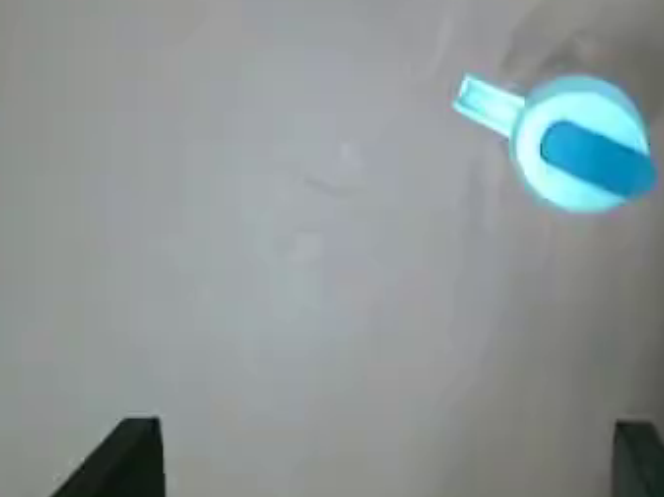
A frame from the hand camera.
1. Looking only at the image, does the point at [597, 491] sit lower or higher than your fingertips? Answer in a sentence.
In the image, the point at [597, 491] appears lower than the fingertips.
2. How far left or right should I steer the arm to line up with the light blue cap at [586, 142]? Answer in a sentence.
The TCP must translate sideways to align with the light blue cap at [586, 142], by 7.4 cm to the right.
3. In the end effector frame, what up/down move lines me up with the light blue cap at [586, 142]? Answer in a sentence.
The up/down offset of the light blue cap at [586, 142] from the tool axis, in the gripper's own frame, is 4.6 cm up.
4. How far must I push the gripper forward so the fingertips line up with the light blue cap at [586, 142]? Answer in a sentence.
Projected onto the approach axis, the distance from the fingertips to the light blue cap at [586, 142] comes to 19.6 cm.
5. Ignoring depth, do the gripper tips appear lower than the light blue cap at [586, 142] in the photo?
Yes.
